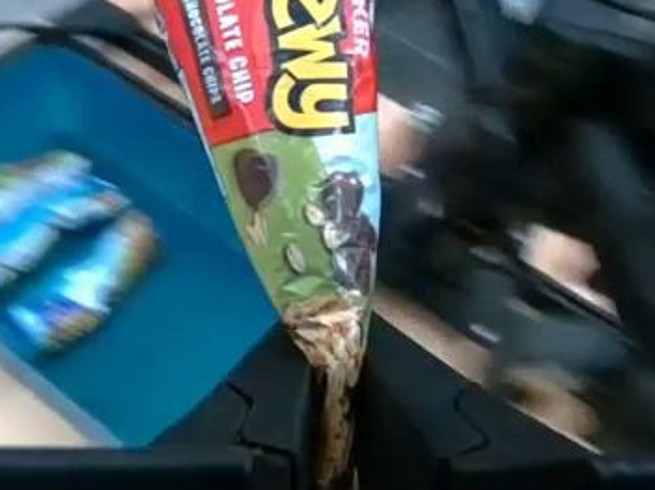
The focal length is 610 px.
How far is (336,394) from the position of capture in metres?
0.082

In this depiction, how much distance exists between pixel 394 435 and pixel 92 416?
32.1cm

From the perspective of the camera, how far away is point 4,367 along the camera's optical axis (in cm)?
34.5

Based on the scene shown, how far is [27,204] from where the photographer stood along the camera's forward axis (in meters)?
0.380

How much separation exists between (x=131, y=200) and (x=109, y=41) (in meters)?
0.170

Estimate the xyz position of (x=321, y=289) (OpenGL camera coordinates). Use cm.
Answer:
(-0.1, -0.6, -8.2)

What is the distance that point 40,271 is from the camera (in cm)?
37.0

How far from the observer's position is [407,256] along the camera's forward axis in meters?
0.459

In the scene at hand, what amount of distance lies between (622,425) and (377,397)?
222 mm

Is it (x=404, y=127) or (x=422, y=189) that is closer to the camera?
(x=422, y=189)

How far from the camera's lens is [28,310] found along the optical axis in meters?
0.343

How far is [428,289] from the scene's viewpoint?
459 millimetres

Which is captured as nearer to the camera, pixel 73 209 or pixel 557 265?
pixel 73 209

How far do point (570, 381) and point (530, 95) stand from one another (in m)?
0.221

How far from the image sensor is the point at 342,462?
0.085 metres

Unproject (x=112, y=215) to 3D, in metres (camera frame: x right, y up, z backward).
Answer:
(-0.146, 0.020, -0.401)

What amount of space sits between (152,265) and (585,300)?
0.339 meters

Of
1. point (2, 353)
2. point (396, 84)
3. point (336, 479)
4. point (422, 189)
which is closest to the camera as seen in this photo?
point (336, 479)

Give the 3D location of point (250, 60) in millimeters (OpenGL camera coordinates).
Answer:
(-10, 24, -77)

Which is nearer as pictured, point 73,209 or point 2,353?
point 2,353

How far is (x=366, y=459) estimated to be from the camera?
0.281ft

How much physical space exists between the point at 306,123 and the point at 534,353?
0.409m

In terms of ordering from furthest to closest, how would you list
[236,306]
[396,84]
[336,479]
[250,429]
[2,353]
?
[396,84], [236,306], [2,353], [336,479], [250,429]
